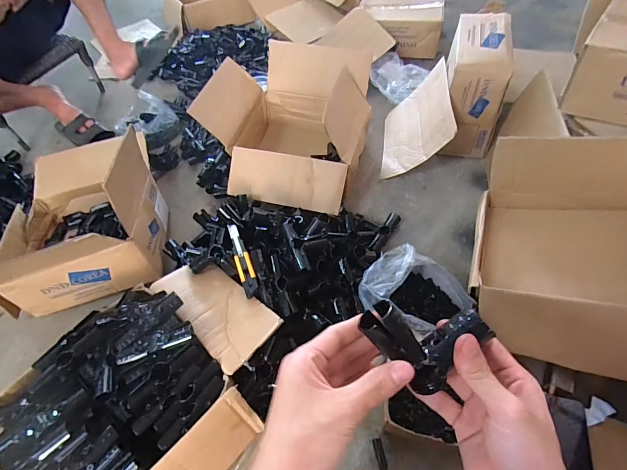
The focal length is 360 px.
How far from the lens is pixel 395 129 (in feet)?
3.872

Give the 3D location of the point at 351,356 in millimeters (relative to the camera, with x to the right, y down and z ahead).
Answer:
(33, 106, 315)

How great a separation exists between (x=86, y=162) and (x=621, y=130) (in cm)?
136.4

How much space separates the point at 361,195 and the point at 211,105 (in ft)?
1.570

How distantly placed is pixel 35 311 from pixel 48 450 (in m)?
0.413

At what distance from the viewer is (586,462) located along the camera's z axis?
622mm

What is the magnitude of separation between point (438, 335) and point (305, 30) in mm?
1734

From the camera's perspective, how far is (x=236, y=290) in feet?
2.487

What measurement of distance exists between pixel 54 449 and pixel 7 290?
1.307ft

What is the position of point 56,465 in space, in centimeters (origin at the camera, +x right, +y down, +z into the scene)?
(-38.1, 34.0, 52.7)

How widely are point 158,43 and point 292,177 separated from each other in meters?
0.787

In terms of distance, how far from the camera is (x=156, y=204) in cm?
93.2

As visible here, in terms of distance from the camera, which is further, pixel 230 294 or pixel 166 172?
pixel 166 172

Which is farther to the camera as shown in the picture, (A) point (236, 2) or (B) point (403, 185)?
(A) point (236, 2)

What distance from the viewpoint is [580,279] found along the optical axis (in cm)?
71.2

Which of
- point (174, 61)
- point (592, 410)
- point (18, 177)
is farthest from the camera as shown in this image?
point (174, 61)

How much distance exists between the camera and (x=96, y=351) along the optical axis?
63.6 cm

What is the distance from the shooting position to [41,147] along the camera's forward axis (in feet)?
4.207

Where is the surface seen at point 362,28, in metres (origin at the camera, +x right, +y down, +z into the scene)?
(0.179, -0.765, 1.331)

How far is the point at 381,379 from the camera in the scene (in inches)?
10.41

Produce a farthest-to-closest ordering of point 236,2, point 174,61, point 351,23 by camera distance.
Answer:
point 236,2
point 174,61
point 351,23

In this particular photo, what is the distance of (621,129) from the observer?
0.747 metres

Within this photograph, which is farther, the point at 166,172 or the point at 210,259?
the point at 166,172
